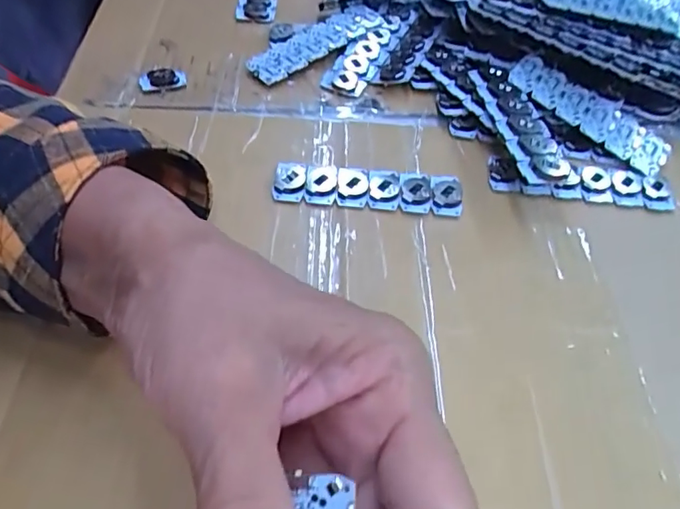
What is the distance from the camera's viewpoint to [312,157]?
0.329 m

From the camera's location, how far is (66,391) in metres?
0.233

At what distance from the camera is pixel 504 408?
0.235 m

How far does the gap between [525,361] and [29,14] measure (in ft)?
2.472

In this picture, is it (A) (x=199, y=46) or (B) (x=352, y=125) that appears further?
(A) (x=199, y=46)

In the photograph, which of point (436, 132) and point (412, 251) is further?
point (436, 132)

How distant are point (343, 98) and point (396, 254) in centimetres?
13.2

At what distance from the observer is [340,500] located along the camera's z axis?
0.425ft

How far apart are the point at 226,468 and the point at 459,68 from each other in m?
0.318

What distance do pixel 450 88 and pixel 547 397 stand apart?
0.681ft

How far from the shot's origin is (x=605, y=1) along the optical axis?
389mm

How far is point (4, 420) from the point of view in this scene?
227 millimetres

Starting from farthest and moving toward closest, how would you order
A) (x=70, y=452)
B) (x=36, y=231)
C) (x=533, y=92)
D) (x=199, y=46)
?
(x=199, y=46), (x=533, y=92), (x=70, y=452), (x=36, y=231)

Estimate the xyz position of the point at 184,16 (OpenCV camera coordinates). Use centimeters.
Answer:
(-11.7, -17.9, 40.0)

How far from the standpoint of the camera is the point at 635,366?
0.834 feet

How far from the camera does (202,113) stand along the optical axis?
345 millimetres

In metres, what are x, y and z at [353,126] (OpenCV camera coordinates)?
(0.009, -0.083, 0.343)

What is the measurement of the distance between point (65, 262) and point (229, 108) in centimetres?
18.7

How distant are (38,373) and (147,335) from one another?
141 mm

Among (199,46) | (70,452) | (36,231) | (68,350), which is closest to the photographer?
(36,231)

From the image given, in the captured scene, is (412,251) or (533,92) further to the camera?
(533,92)

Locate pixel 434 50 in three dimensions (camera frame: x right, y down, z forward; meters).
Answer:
(0.068, -0.148, 0.383)

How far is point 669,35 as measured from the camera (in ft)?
1.256
